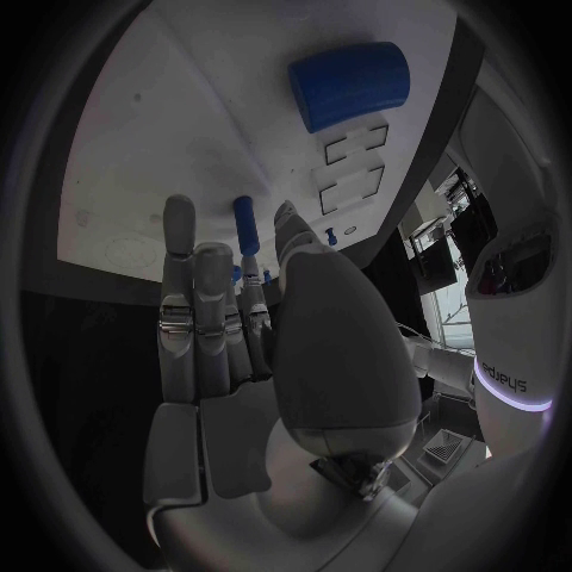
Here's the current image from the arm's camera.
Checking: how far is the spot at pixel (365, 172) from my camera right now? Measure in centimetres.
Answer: Approx. 11.9 cm.
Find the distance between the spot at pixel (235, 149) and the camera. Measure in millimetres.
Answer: Approx. 83 mm.
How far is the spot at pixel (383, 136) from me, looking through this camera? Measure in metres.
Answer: Approx. 0.091 m.
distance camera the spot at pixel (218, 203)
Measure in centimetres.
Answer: Approx. 11.6 cm.
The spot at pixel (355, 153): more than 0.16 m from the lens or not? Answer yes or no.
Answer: No.
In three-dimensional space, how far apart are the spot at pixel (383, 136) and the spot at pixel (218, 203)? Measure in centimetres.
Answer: Approx. 13.9 cm.
